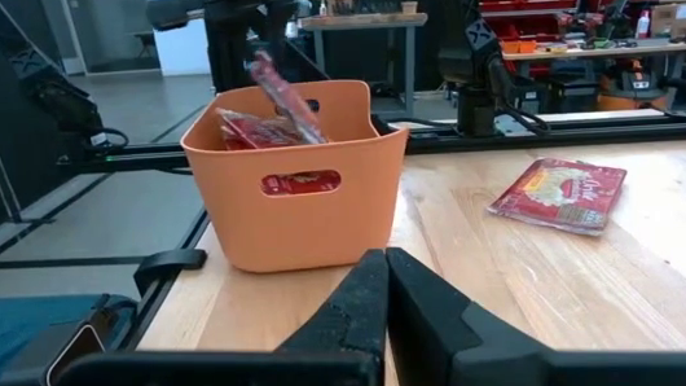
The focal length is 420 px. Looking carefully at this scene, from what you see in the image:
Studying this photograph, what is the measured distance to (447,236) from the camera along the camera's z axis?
406mm

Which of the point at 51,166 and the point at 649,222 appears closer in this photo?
the point at 649,222

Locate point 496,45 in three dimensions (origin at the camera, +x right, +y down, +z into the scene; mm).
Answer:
(209, -200, 569)

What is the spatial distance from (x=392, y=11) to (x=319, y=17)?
49.9 centimetres

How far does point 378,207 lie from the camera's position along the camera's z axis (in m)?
0.343

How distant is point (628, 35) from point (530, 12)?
0.841m

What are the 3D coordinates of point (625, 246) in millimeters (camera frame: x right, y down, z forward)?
(251, 48, 371)

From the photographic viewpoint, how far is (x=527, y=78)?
9.420 ft

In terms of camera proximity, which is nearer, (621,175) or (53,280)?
(621,175)

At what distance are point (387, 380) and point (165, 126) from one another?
3.359m

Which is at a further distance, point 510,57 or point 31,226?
point 510,57

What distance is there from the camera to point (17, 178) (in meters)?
2.429

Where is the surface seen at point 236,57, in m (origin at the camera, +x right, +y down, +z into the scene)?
(-0.144, -0.182, 0.562)

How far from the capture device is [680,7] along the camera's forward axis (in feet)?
9.318

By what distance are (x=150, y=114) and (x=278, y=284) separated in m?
3.612

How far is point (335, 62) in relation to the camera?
9.768 ft

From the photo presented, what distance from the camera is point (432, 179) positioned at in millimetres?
537

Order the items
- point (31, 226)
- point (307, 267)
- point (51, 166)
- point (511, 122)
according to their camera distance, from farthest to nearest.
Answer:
point (51, 166) > point (31, 226) > point (511, 122) > point (307, 267)

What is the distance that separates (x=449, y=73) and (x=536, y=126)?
0.509 feet

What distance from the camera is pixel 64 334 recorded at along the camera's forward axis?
231 mm

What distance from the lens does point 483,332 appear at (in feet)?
0.207

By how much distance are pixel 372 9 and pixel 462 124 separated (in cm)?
239.9

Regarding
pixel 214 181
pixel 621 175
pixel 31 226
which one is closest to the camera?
pixel 214 181
